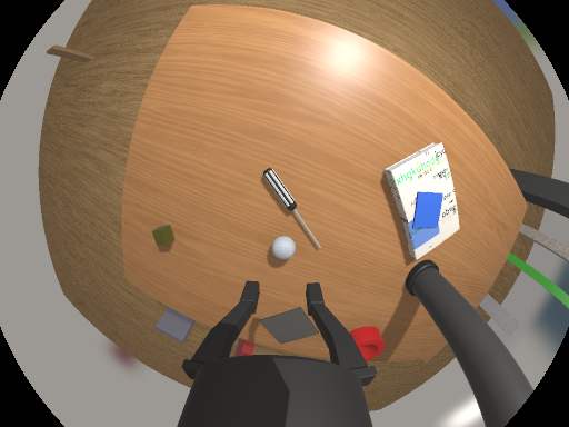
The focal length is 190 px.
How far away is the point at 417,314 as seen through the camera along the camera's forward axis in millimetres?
380

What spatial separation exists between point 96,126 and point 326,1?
2342mm

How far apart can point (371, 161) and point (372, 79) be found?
148mm

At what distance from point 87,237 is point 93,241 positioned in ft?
0.585

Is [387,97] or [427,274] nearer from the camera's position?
[387,97]

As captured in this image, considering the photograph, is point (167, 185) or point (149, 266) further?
point (149, 266)

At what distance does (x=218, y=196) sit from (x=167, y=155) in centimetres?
13.1

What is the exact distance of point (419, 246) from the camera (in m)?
0.296

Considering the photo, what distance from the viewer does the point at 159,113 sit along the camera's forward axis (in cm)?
27.3

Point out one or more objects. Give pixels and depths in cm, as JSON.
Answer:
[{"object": "ball", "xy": [283, 247], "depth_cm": 29.3}, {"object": "tile", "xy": [427, 209], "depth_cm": 27.2}, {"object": "block", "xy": [163, 235], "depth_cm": 30.9}, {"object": "screwdriver", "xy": [283, 195], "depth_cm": 29.1}, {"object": "book", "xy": [423, 180], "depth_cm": 26.2}]

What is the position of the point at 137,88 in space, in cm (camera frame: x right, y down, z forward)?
(-122.9, -104.4, 100.4)

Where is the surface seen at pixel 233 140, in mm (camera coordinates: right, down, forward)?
(-82, -118, 286)

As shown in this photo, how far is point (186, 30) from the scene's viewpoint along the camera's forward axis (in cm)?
21.8

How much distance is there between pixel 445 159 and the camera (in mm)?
247

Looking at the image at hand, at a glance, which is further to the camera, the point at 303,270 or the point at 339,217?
the point at 303,270

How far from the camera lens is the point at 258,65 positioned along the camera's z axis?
247mm

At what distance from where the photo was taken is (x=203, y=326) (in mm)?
1644

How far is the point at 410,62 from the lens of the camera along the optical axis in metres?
0.877
